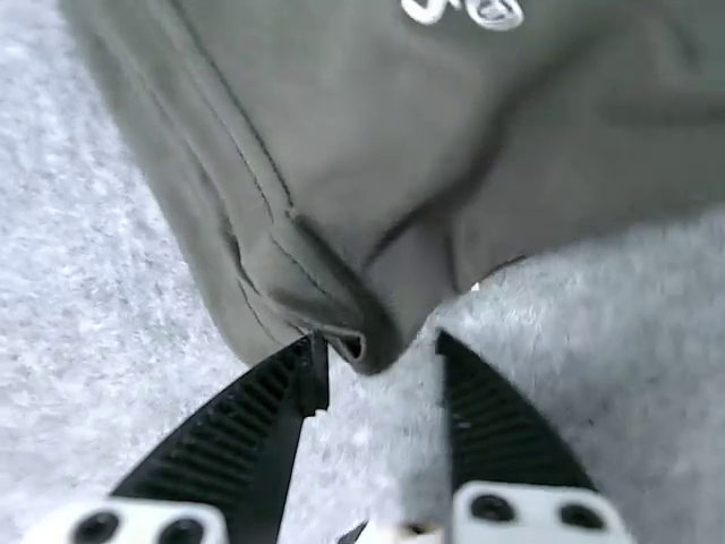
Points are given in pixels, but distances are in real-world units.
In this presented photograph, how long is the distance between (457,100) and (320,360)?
0.072 meters

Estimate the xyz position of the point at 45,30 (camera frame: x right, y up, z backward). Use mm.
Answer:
(-82, 64, -139)

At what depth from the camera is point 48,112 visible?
0.481 ft

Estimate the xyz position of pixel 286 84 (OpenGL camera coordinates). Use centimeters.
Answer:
(-1.7, 4.8, -13.7)

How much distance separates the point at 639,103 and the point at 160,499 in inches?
5.43

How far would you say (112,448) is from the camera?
0.184 m

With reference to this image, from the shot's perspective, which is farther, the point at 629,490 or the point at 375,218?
the point at 629,490

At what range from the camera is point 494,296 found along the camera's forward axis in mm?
158

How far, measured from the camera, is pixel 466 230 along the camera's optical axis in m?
0.146

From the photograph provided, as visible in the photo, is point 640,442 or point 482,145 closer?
point 482,145

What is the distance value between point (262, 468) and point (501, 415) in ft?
0.147

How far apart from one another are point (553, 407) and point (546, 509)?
0.346 ft

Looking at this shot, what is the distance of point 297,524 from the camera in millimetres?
188

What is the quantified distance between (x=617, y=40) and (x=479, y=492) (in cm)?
11.6

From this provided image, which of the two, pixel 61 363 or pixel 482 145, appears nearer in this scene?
pixel 482 145

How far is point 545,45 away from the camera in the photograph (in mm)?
128

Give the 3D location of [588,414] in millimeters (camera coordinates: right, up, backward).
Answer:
(79, -49, -170)

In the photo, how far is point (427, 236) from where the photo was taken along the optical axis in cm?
14.6

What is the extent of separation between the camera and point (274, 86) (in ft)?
0.451

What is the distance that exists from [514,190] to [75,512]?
0.121m

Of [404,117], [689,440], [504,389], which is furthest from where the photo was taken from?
[689,440]

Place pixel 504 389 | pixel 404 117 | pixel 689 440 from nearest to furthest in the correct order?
pixel 504 389
pixel 404 117
pixel 689 440

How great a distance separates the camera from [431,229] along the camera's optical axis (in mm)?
145
